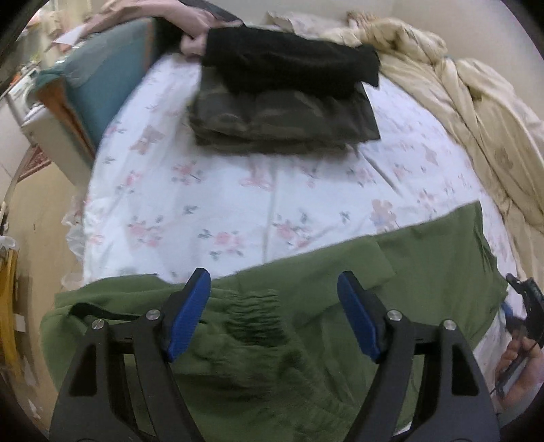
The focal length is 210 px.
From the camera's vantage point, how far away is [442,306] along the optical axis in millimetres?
196

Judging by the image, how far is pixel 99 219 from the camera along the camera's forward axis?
20.6 cm

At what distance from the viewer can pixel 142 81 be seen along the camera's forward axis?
0.346 m

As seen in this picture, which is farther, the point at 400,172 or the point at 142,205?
the point at 400,172

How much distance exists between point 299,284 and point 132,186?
0.803 ft

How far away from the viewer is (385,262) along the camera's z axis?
19.7cm

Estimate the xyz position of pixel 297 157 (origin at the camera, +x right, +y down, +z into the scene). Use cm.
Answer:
(3.4, -9.0, 29.4)

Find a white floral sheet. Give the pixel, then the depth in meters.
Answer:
[237, 190], 0.258 meters

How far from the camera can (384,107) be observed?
39.7 cm

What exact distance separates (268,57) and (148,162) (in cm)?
21.9

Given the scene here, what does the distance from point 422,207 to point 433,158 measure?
0.545ft

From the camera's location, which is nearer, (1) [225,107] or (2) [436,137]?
(1) [225,107]

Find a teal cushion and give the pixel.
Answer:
(101,81)

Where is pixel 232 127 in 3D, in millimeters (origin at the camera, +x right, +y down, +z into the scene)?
(-52, -117, 245)

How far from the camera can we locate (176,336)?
0.206 feet

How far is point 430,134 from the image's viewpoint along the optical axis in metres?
0.383

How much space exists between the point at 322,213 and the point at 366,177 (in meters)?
0.104

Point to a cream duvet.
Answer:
[476,101]

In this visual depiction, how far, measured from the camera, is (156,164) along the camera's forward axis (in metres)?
0.259

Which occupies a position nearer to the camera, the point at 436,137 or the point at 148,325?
the point at 148,325
